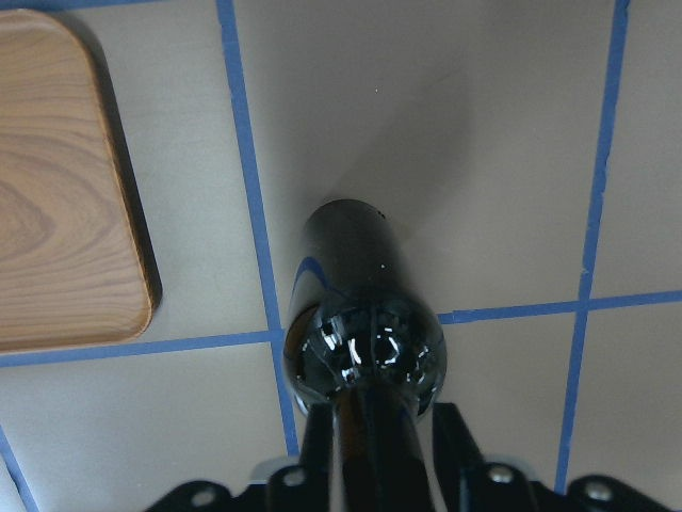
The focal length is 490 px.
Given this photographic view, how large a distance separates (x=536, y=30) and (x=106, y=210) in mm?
305

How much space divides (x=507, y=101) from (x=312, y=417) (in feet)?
0.853

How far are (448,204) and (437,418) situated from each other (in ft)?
0.738

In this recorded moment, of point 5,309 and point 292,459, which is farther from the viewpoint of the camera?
point 292,459

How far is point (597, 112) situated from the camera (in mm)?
330

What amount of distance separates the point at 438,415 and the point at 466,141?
0.230 m

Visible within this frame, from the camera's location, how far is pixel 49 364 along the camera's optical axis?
38.5cm

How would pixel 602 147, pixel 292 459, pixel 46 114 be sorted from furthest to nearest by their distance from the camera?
1. pixel 292 459
2. pixel 602 147
3. pixel 46 114

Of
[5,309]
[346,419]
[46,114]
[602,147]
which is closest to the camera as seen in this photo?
[346,419]

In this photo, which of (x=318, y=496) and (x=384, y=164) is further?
(x=384, y=164)

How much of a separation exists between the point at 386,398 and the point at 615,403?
342 millimetres

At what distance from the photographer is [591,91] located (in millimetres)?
324

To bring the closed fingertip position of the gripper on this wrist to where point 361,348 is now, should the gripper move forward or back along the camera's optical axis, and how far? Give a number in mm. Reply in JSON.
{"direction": "forward", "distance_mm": 34}

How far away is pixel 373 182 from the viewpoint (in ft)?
1.120

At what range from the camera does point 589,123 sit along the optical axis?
332mm

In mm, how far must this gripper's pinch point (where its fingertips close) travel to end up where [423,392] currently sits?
46

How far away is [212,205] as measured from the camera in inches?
13.48

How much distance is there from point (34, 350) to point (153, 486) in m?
0.161

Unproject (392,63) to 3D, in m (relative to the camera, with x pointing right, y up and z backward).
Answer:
(0.031, 0.123, -0.312)

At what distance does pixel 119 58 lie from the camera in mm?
304

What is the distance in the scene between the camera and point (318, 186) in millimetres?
341

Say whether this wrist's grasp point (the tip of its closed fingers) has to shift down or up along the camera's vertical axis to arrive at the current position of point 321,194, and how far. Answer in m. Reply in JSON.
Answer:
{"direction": "up", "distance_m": 0.101}

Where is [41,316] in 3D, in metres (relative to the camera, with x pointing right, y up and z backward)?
(-0.225, -0.043, -0.367)

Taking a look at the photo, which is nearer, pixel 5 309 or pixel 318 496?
pixel 318 496

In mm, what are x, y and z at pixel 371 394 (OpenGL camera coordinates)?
(10, -49, -177)

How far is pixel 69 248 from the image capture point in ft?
1.138

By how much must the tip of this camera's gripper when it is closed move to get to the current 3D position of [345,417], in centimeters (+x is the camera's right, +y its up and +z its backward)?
(-1.2, 0.2, -1.1)
